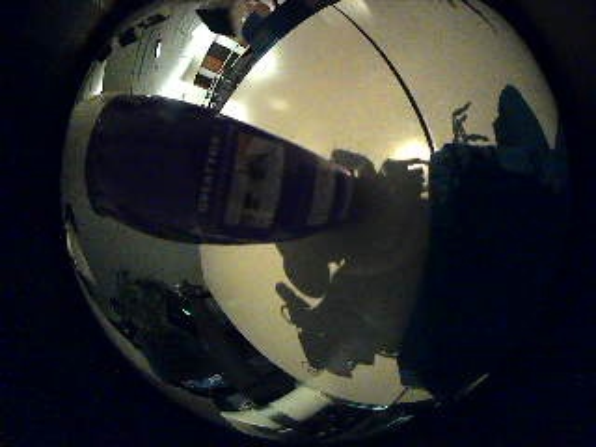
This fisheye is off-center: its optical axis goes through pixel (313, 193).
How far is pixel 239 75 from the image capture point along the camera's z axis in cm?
286.5

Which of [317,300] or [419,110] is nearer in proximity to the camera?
[419,110]

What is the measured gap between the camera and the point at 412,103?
87 millimetres

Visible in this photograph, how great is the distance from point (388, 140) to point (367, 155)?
0.020 m

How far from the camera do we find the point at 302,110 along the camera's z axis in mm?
162

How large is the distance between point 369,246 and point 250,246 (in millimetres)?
190

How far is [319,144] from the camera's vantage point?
0.138 meters

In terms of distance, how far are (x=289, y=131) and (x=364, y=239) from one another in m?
0.152

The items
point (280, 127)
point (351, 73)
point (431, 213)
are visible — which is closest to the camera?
point (431, 213)

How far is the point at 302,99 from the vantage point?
0.166m

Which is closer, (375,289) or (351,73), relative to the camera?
(375,289)

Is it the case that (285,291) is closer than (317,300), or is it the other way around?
(317,300)

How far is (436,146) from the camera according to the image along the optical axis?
76mm

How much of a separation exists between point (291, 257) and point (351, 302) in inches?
3.05

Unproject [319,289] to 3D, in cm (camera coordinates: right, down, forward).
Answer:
(0.3, 9.8, 11.6)

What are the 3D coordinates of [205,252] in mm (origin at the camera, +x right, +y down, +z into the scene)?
(-456, 266, 449)

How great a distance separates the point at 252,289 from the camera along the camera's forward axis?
0.194m

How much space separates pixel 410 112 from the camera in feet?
0.280

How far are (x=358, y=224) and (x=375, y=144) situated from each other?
2.50 inches

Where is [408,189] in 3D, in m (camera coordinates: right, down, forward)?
(0.062, 0.001, 0.083)

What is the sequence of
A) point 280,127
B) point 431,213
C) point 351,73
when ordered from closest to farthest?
point 431,213, point 351,73, point 280,127

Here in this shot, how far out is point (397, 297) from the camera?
0.074 meters

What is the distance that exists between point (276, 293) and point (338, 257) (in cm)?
11.7
